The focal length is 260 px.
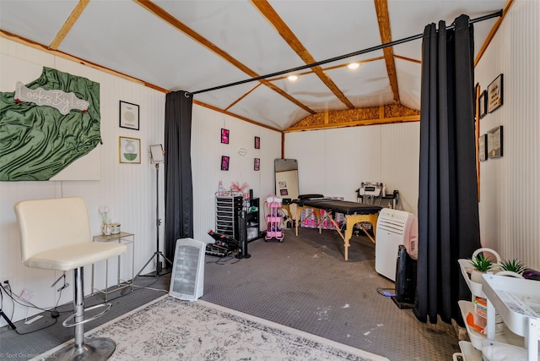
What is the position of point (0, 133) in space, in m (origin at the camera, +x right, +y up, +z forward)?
(-2.32, 0.41, 2.21)

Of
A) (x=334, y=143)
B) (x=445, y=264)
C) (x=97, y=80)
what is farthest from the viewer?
(x=334, y=143)

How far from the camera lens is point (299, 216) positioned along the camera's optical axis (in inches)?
244

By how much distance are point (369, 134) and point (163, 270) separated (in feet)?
15.8

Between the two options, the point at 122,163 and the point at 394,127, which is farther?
the point at 394,127

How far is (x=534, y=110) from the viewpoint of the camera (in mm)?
1588

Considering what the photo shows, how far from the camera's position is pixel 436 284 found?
2150 millimetres

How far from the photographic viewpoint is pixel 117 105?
3.10 m

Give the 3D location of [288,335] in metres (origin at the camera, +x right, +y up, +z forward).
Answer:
(0.15, -1.24, 2.07)

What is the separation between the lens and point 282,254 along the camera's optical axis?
14.0 feet

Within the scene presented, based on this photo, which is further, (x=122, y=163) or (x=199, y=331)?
(x=122, y=163)

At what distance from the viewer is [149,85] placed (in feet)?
11.3

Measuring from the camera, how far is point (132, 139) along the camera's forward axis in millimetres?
3273

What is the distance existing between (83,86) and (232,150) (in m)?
2.71

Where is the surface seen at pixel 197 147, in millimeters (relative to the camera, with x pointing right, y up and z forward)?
(-1225, 552, 4305)

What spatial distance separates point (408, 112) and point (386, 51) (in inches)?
104

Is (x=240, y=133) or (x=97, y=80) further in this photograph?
(x=240, y=133)

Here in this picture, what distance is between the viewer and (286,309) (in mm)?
2488

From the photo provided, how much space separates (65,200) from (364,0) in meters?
3.00

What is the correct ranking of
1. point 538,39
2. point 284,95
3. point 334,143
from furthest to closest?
point 334,143 → point 284,95 → point 538,39

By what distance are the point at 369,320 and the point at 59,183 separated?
3259 millimetres

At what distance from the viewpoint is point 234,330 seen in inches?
84.1

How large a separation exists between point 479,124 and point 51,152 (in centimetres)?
444
